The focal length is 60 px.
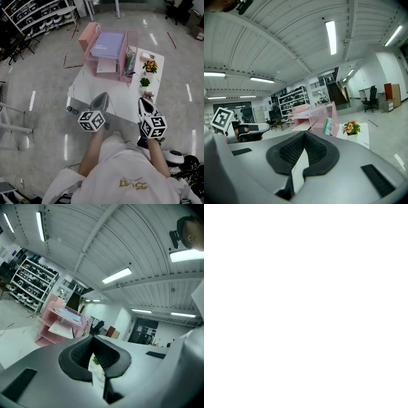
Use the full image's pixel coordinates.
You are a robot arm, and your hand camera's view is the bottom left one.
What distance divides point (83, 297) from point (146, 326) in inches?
234.17

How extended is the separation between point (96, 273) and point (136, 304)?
9.672 feet

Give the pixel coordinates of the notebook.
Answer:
[68, 314]

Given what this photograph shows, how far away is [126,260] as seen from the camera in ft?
4.95

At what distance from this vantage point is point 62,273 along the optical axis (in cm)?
246.1

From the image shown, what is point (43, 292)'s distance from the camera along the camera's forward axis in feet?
6.03

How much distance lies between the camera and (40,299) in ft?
5.46

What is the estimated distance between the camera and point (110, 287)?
3208 millimetres

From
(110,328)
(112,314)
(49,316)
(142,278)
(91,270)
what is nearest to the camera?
(49,316)

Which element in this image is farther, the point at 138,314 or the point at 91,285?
the point at 138,314

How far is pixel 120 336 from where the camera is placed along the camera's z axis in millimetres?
3857

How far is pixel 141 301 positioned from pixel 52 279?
445.8 cm

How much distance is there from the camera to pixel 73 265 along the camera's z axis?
2480 mm

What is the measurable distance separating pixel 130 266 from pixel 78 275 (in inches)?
103.53

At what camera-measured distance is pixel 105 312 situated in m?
4.50

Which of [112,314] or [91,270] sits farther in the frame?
[112,314]

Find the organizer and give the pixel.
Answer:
(50,330)

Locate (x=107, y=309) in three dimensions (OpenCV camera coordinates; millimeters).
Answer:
(428, 279, 4452)

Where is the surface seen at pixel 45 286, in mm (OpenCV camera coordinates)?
(-2412, -854, 1836)
